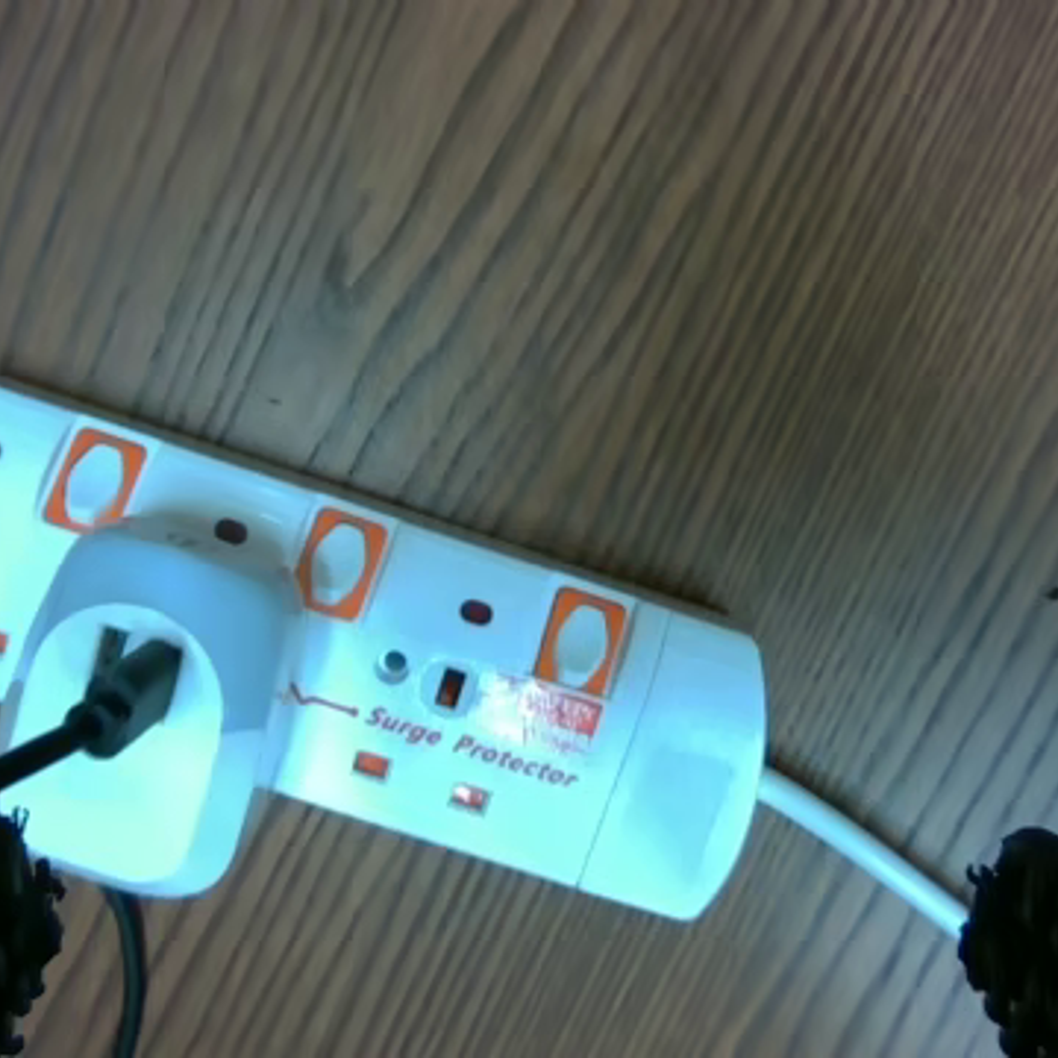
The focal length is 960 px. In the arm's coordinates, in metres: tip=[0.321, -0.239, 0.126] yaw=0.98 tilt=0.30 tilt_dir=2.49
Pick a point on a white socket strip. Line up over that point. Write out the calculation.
White socket strip: at (512, 709)
Spot straight below the gripper: (525, 622)
Offset right in the picture ≈ -0.003 m
Offset up in the picture ≈ -0.019 m
Picture right, in the arm's axes = (cos(yaw), sin(yaw)) = (cos(0.98), sin(0.98)) = (0.557, 0.830)
Picture up, in the arm's axes = (-sin(yaw), cos(yaw)) = (-0.830, 0.557)
Move = offset right · picture right + offset up · picture up = -0.003 · (0.557, 0.830) + (-0.019) · (-0.830, 0.557) = (0.014, -0.013) m
Goal = tip + move = (0.321, -0.239) + (0.014, -0.013) = (0.335, -0.252) m
Distance to move = √(0.014² + (-0.013)²) = 0.019 m
Already lined up (within 0.02 m)? 0.019 < 0.02, so yes
